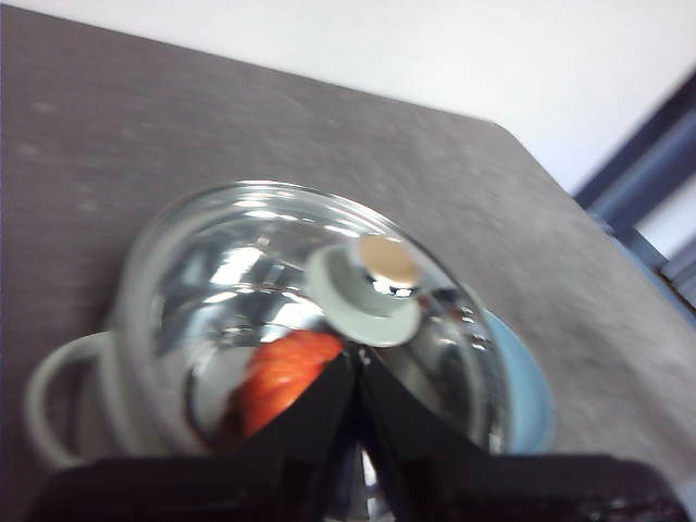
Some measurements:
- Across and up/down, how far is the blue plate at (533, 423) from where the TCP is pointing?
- Right: 170 mm, down: 241 mm
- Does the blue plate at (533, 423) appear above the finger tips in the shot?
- No
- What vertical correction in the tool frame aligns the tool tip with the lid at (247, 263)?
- Down: 51 mm
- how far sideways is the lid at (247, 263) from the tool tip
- Left: 76 mm
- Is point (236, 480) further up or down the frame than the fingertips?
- Down
